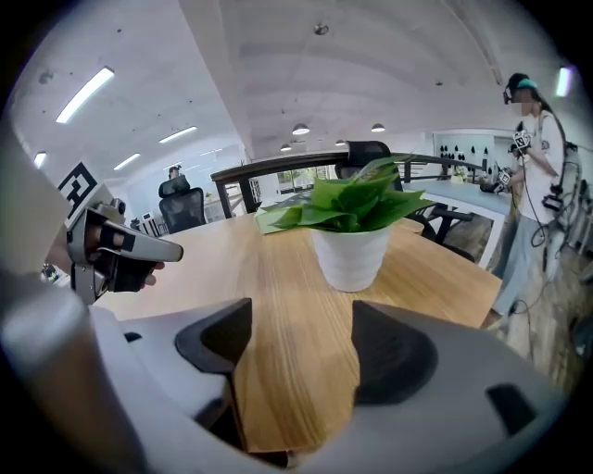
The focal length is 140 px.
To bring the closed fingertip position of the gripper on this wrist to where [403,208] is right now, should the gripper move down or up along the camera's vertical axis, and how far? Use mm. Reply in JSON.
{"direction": "up", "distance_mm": 78}

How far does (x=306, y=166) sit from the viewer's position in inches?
32.21

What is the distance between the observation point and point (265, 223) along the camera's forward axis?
401mm

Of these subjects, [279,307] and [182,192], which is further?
[182,192]

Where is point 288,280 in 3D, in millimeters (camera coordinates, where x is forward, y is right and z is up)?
(220, -21, -76)

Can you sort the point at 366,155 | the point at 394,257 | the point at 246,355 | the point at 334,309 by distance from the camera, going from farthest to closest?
the point at 366,155
the point at 394,257
the point at 334,309
the point at 246,355

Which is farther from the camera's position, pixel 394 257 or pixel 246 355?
pixel 394 257

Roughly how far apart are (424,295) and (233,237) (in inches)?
19.21

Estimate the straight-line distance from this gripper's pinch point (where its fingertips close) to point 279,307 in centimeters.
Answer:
8.2

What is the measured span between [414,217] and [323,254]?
88.2 centimetres

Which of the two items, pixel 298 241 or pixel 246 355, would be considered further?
pixel 298 241

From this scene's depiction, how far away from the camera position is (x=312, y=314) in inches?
6.12

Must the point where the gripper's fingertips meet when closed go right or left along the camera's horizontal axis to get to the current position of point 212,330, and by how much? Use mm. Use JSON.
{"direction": "left", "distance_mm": 31}

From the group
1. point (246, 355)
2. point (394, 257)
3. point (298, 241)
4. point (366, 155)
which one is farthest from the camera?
point (366, 155)

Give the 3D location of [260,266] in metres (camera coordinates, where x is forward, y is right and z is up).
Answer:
(0.265, -0.081, -0.065)

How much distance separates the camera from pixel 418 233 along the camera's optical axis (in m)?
0.604

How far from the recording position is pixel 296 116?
13.779 ft

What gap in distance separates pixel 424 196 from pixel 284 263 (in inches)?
41.29

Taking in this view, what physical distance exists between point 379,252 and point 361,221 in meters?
0.043

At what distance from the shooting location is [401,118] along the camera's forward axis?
342.3 cm

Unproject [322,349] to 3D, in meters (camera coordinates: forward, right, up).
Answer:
(0.114, 0.021, -0.116)

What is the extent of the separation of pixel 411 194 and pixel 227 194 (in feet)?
2.900

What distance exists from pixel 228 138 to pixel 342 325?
5.768 meters

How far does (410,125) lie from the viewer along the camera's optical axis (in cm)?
335.6

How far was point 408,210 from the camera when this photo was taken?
11.6 cm

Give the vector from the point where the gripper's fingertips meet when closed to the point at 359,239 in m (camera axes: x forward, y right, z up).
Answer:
(0.026, 0.065, 0.047)

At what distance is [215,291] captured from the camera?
20.9 centimetres
